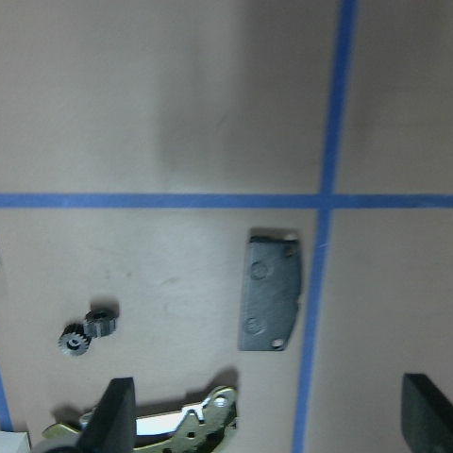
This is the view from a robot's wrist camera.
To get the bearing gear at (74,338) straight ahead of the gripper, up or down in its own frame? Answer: Down
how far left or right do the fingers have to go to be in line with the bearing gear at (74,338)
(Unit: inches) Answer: Left by 5.0 in
